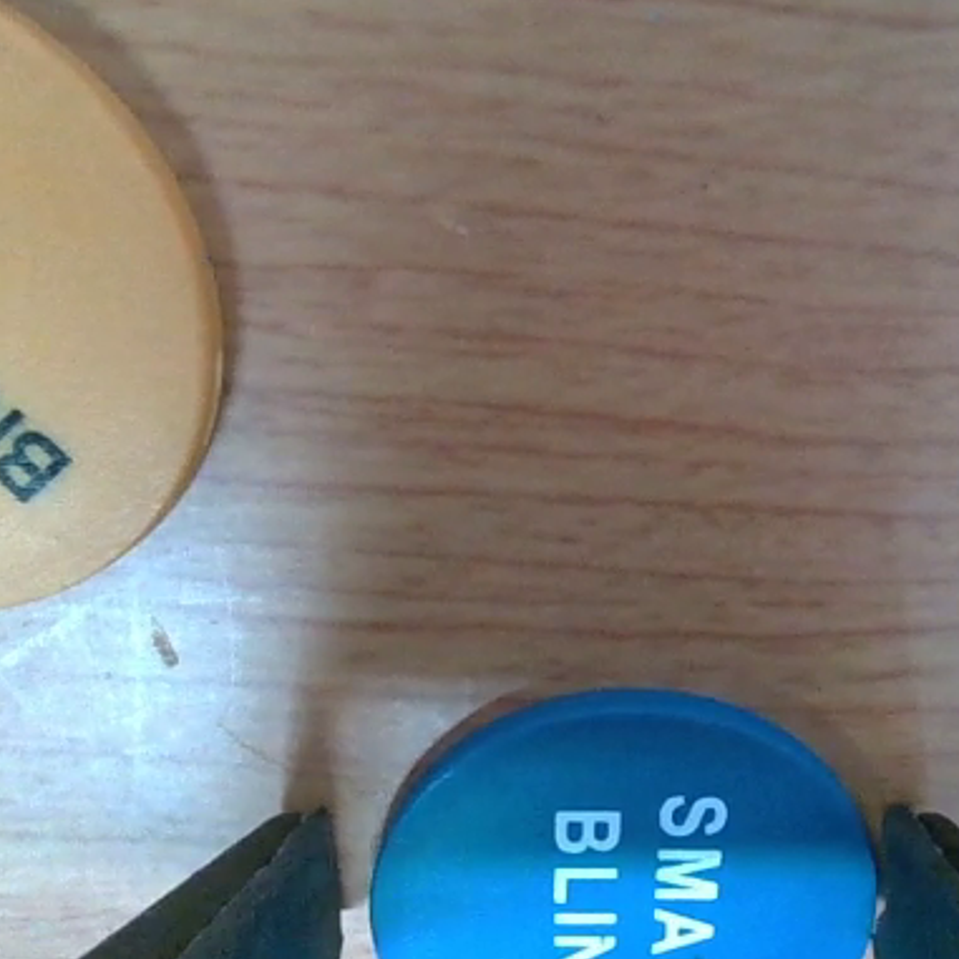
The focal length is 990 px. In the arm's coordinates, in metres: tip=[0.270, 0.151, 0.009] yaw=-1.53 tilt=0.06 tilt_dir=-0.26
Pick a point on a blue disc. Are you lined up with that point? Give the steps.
Blue disc: pixel (625, 887)
Spot straight below the gripper: (606, 864)
Gap right in the picture ≈ 0.002 m
Gap up in the picture ≈ 0.001 m
Picture right, in the arm's axes = (cos(yaw), sin(yaw)) = (cos(-1.53), sin(-1.53)) = (0.041, -0.999)
Picture up, in the arm's axes = (-sin(yaw), cos(yaw)) = (0.999, 0.041)
Move = gap right × picture right + gap up × picture up = 0.002 × (0.041, -0.999) + 0.001 × (0.999, 0.041) = (0.001, -0.002) m
Target = tip + move = (0.270, 0.151) + (0.001, -0.002) = (0.271, 0.149) m
Distance to move = √(0.001² + (-0.002)²) = 0.002 m
Lined up (within 0.02 m)? 0.002 < 0.02, so yes
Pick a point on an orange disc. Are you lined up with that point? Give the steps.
Orange disc: pixel (3, 308)
Spot straight below the gripper: (606, 864)
Gap right in the picture ≈ -0.045 m
Gap up in the picture ≈ 0.054 m
Picture right, in the arm's axes = (cos(yaw), sin(yaw)) = (cos(-1.53), sin(-1.53)) = (0.041, -0.999)
Picture up, in the arm's axes = (-sin(yaw), cos(yaw)) = (0.999, 0.041)
Move = gap right × picture right + gap up × picture up = -0.045 × (0.041, -0.999) + 0.054 × (0.999, 0.041) = (0.052, 0.047) m
Target = tip + move = (0.270, 0.151) + (0.052, 0.047) = (0.322, 0.198) m
Distance to move = √(0.052² + 0.047²) = 0.070 m
Lined up (within 0.02 m)? 0.070 ≥ 0.02, so no
